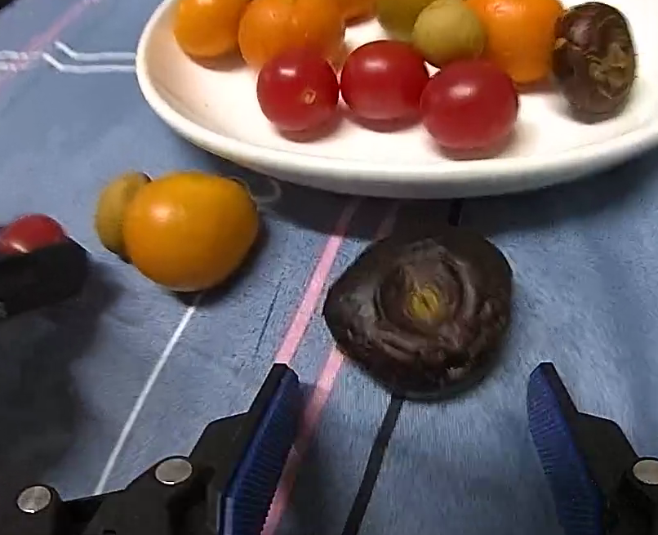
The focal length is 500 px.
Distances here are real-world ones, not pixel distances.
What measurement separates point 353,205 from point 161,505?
0.381ft

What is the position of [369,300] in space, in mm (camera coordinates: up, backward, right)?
(-8, -120, 10)

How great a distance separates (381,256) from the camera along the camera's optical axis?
12.6cm

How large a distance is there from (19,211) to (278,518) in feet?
0.60

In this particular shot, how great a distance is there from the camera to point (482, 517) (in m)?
0.10

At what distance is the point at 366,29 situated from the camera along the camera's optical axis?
0.720ft

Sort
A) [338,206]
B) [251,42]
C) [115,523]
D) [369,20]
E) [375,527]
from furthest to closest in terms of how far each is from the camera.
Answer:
[369,20], [251,42], [338,206], [375,527], [115,523]

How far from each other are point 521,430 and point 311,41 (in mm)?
153

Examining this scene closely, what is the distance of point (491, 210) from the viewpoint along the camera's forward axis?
0.497 ft

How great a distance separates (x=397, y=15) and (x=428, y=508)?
182mm

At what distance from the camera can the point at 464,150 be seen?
0.517 feet

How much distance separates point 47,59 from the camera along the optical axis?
0.30 meters

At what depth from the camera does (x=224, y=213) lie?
0.14 metres

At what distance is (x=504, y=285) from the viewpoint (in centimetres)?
11.5

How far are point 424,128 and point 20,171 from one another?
0.20m

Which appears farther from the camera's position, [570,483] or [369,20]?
[369,20]

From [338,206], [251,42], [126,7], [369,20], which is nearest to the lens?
[338,206]

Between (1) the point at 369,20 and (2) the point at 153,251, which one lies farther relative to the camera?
(1) the point at 369,20

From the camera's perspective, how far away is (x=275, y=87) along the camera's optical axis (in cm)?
16.3

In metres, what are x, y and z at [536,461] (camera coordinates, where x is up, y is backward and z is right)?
(-0.047, -0.107, 0.048)

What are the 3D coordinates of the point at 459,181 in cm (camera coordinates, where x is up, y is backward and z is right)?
(2.1, -11.9, 3.2)

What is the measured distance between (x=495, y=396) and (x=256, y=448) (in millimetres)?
63
